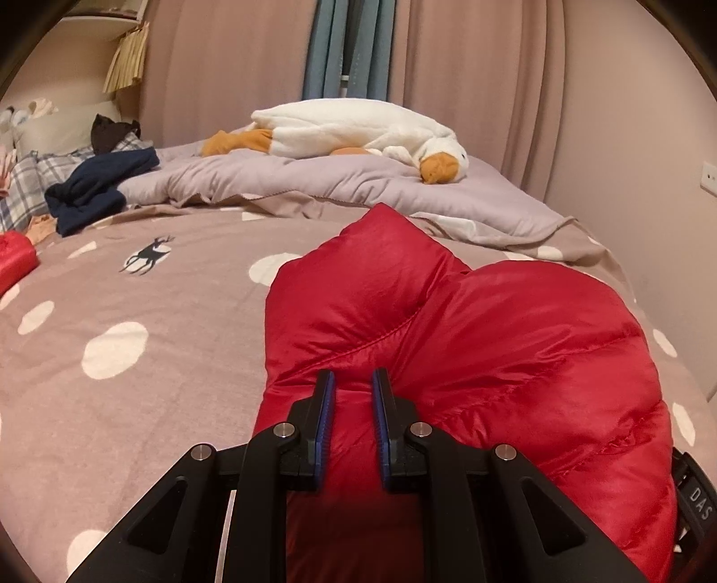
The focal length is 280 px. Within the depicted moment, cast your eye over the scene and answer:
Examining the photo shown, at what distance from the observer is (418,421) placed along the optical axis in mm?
84

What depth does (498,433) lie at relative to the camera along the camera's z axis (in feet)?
0.285

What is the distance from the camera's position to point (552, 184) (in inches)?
41.51

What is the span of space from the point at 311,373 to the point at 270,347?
2.7 centimetres

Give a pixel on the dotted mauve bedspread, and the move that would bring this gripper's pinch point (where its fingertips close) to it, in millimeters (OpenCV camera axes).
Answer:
(135, 314), offset (-209, -29, 68)

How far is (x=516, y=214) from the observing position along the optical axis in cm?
46.2

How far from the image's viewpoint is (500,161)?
1060 mm

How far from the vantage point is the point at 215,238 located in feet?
1.102

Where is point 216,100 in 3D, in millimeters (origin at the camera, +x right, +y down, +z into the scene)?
(-700, -1030, 943)

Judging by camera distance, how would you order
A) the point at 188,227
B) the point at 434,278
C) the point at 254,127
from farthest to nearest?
1. the point at 254,127
2. the point at 188,227
3. the point at 434,278

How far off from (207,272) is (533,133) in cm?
146.6

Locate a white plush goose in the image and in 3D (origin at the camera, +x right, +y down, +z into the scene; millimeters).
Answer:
[359, 130], at (4, -415, 552)

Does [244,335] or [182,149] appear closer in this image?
[244,335]

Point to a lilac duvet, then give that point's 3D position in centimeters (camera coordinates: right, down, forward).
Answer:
(314,184), at (-7.0, -19.9, 41.0)

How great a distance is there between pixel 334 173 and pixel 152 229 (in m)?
0.322

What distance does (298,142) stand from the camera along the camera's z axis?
55.6 cm

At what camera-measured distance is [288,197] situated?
404 millimetres

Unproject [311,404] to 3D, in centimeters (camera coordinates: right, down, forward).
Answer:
(-1.6, 3.3, 9.2)

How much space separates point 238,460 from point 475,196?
588 millimetres

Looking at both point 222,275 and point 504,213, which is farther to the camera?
point 504,213

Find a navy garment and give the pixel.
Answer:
(94, 189)
